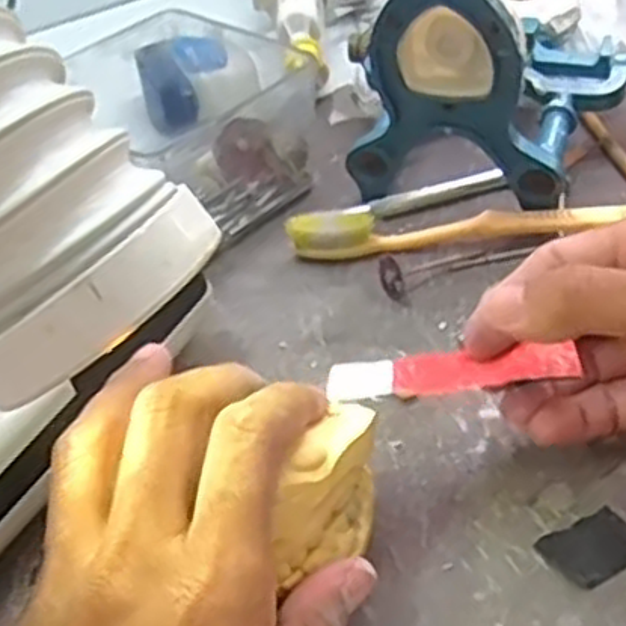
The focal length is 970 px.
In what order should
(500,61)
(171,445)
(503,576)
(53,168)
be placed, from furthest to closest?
(500,61) → (503,576) → (171,445) → (53,168)

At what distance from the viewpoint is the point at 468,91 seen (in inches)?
14.81

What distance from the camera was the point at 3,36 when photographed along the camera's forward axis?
0.208 meters

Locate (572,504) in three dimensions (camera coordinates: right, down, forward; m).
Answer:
(0.081, 0.060, 0.294)

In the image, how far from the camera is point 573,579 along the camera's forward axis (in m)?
0.274

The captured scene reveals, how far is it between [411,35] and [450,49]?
1.6cm

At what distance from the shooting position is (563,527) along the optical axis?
0.944ft

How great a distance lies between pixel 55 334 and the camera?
0.194 metres

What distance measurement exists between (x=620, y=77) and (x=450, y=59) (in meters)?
0.098

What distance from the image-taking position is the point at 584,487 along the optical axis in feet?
0.978

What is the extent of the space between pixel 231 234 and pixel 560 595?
21.2 cm

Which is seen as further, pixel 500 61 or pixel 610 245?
pixel 500 61

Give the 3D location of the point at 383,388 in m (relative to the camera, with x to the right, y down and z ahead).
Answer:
(0.021, 0.022, 0.285)

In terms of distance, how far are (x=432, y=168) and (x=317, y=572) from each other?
247mm

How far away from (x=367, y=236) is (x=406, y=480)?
0.403ft

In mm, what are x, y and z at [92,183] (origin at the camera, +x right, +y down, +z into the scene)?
(-44, -26, 202)

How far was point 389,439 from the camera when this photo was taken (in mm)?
324

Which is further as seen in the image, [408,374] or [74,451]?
[408,374]

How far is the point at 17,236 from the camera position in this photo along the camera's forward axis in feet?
0.631

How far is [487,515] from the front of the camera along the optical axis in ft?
0.967

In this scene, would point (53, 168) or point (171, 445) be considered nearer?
point (53, 168)

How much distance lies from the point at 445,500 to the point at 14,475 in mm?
128

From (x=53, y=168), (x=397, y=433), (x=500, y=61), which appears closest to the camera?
(x=53, y=168)
